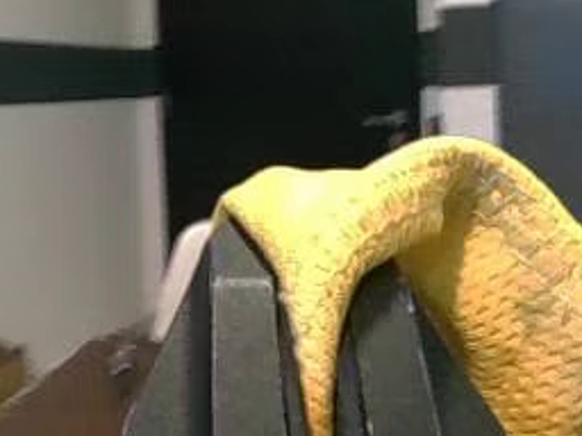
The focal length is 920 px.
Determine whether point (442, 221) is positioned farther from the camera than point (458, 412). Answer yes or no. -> Yes.
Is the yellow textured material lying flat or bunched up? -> Bunched up and draped
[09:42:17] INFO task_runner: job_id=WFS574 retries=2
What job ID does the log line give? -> The job ID in the log line is WFS574.
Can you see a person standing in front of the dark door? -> No, there is no person in front of the dark door.
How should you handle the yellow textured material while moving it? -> Keep a steady grip and move slowly so its loose end doesn't snag on anything.
